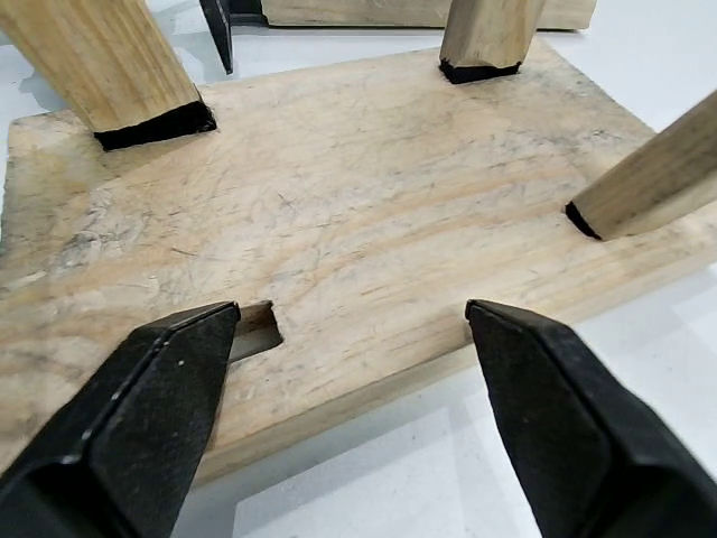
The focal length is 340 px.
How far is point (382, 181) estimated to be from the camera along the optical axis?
12.6 cm

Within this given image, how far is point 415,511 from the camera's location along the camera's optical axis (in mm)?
97

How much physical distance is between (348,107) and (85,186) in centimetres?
10.5

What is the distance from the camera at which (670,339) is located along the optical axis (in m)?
0.126

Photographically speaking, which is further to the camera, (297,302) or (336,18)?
(336,18)

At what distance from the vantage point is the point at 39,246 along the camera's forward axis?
0.349 feet

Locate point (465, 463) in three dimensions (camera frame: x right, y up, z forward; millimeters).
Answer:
(33, -53, 104)

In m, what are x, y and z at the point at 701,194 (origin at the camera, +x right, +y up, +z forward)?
(0.098, 0.027, 0.095)

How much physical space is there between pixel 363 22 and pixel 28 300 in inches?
9.43

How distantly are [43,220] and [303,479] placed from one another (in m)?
0.118

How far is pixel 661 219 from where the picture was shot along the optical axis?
107 millimetres

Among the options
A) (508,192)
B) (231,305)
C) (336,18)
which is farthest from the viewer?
(336,18)

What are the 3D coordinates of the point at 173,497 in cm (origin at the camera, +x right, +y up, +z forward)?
(-3.5, -4.0, 6.6)

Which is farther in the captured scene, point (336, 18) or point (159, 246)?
point (336, 18)

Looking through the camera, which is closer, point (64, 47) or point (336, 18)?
point (64, 47)

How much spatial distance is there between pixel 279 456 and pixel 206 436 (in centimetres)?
3.1

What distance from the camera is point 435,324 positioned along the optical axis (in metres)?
0.099

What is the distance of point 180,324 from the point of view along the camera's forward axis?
74 millimetres

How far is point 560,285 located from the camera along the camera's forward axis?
0.108m

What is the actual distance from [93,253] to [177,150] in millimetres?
52

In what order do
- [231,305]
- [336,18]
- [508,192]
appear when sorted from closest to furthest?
[231,305] → [508,192] → [336,18]

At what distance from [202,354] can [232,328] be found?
0.62 inches

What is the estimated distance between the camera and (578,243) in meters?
0.115
